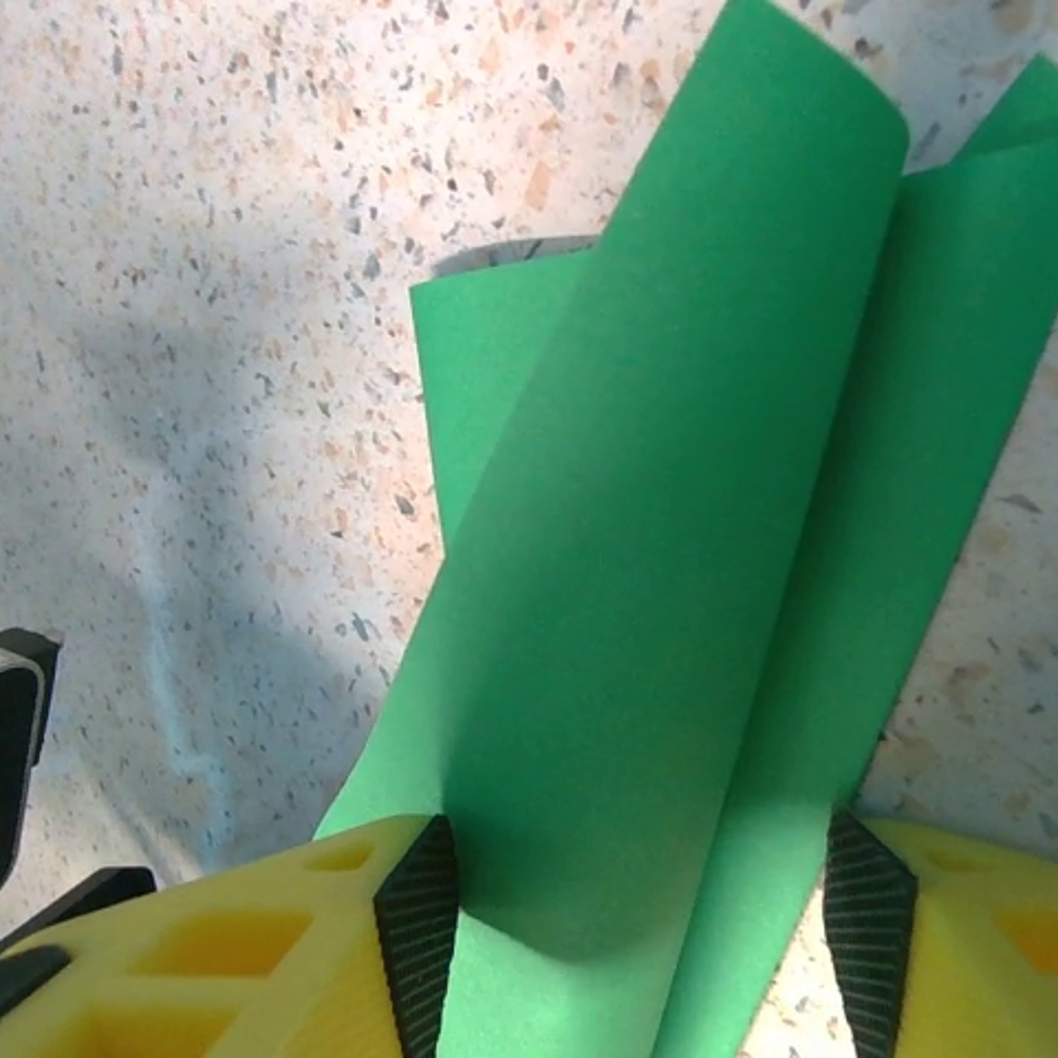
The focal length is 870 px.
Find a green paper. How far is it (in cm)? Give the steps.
Position in the image: (642, 695)
Edge pixels: (449, 991), (835, 58)
Apparent span = √((835 − 449)² + (991 − 58)²) = 1010 px
Actual span ≈ 10.2 cm
Distance from the camera = focal length × actual span / apparent span = 870 × 10.2 / 1010 = 8.8 cm
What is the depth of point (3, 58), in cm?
19.3
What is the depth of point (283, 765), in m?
0.172
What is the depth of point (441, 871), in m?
0.089
